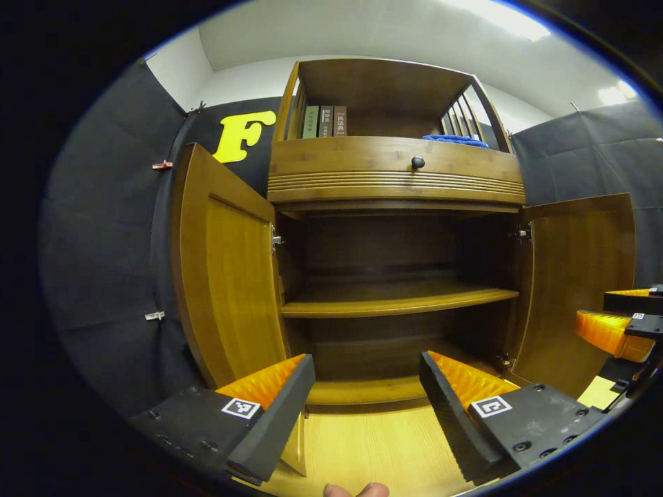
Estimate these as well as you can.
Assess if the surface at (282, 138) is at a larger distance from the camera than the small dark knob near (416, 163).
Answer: yes
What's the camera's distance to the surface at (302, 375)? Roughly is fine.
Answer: 119 millimetres
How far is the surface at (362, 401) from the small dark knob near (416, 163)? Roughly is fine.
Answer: 609 millimetres
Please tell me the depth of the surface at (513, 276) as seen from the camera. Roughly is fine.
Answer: 381 millimetres
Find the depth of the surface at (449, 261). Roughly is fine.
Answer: 720 millimetres
